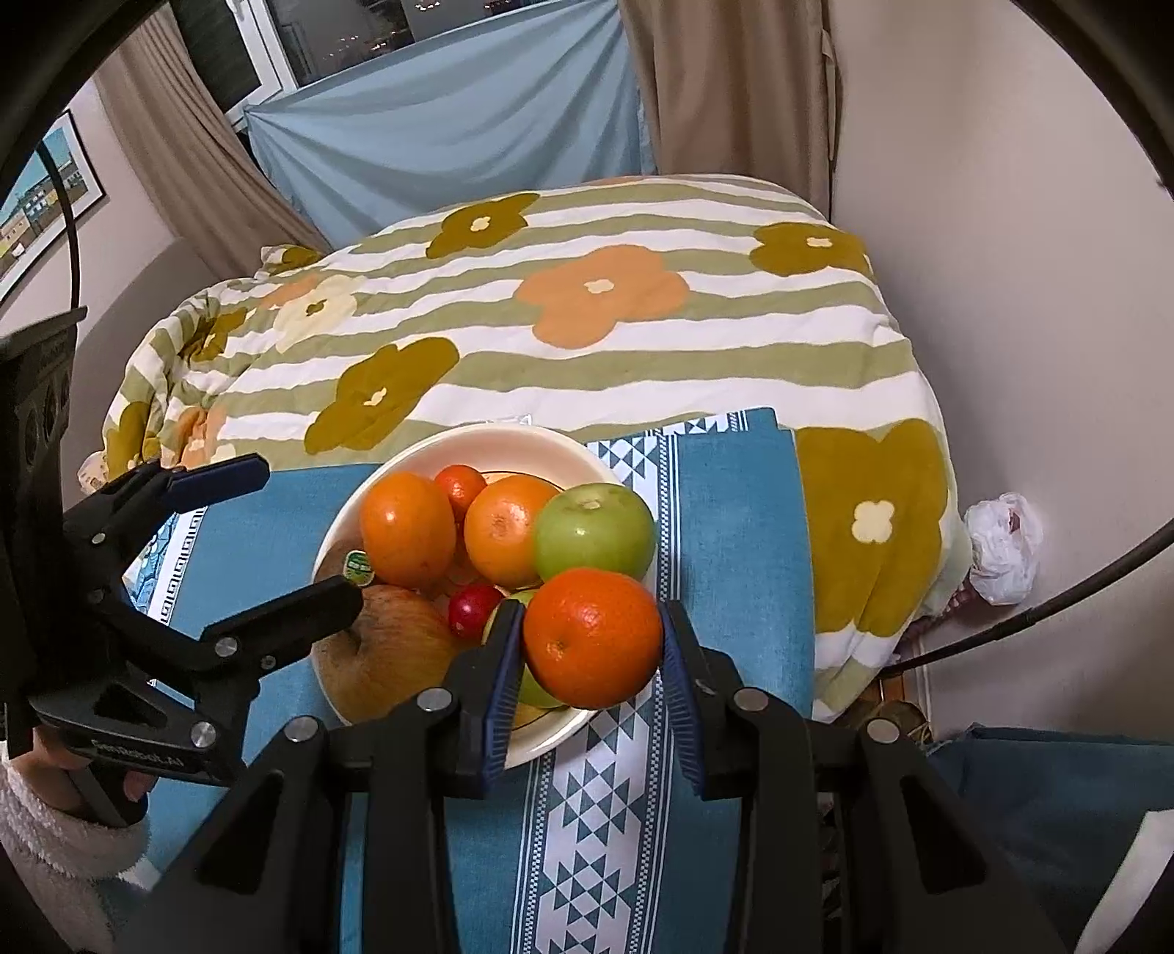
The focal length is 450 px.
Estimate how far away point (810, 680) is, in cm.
18.8
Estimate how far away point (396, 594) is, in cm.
19.3
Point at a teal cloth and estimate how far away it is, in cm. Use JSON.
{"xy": [621, 859], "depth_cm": 16.5}
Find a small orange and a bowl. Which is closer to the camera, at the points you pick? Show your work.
Small orange: at (593, 637), depth ≈ 9.9 cm
Bowl: at (495, 448), depth ≈ 27.4 cm
Compare the depths: 9.9 < 27.4
Closer: small orange
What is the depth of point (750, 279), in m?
0.636
